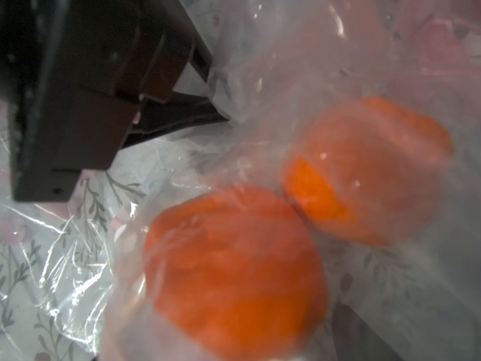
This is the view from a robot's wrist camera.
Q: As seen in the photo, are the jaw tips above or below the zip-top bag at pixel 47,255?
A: below
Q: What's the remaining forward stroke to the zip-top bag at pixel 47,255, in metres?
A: 0.05 meters
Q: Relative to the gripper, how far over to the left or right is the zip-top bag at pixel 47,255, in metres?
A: left by 0.13 meters
